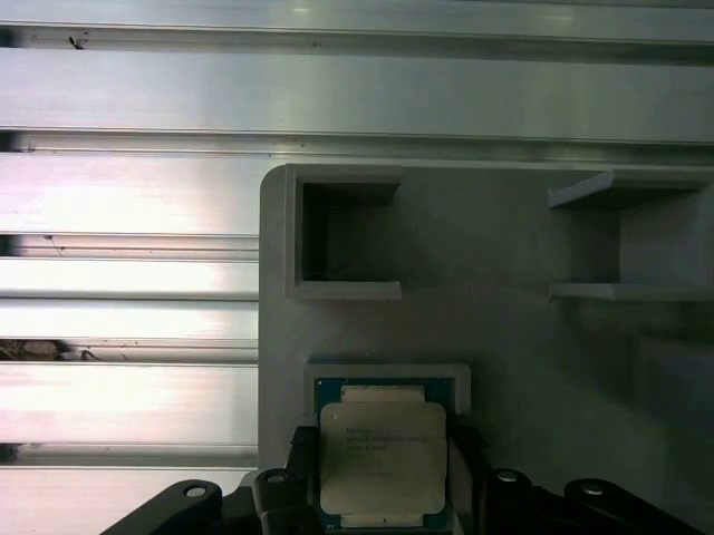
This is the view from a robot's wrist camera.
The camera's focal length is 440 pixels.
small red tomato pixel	Not in this picture.
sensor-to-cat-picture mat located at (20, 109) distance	Not in frame.
grey fixture position in the image	(502, 333)
